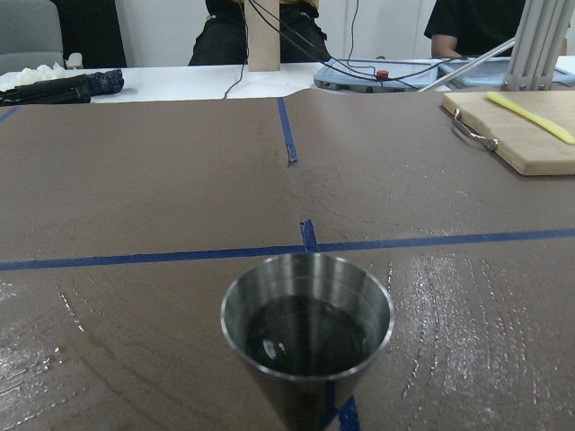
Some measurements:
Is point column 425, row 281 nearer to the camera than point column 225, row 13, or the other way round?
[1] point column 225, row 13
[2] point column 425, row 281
[2] point column 425, row 281
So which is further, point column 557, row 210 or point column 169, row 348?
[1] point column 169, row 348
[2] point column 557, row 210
[2] point column 557, row 210
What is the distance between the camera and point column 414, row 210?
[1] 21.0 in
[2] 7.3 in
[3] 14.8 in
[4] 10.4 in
[3] 14.8 in
